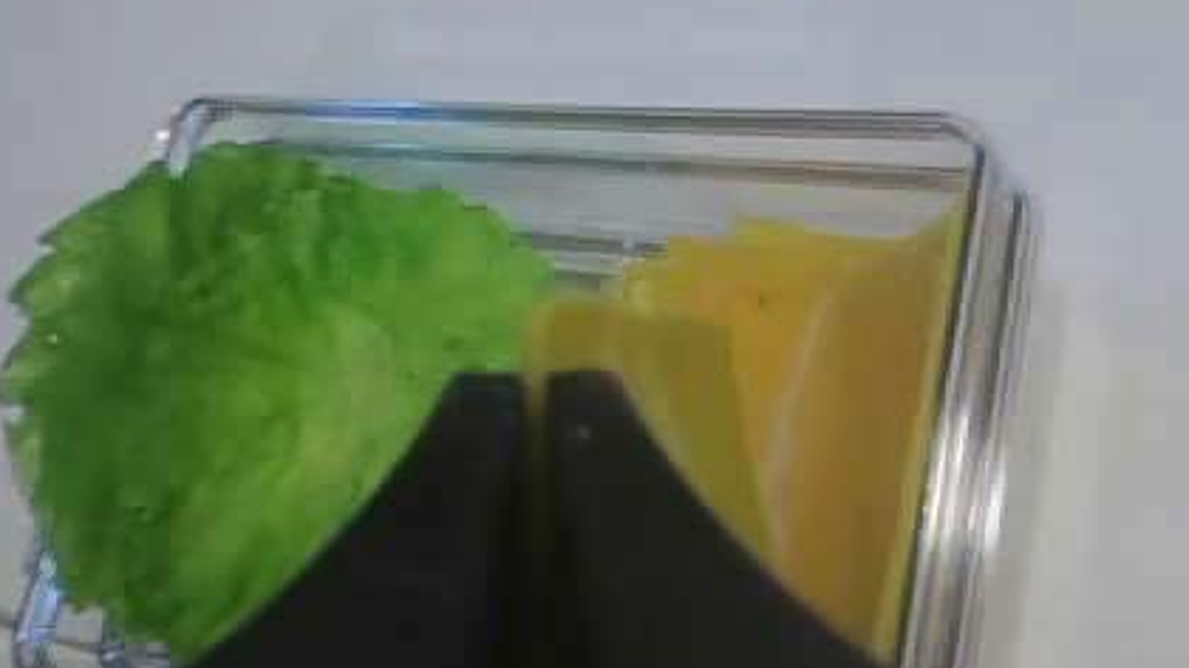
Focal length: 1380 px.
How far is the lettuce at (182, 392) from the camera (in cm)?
30.3
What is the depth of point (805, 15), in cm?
33.1
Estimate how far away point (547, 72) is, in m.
0.37
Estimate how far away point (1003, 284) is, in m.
0.23
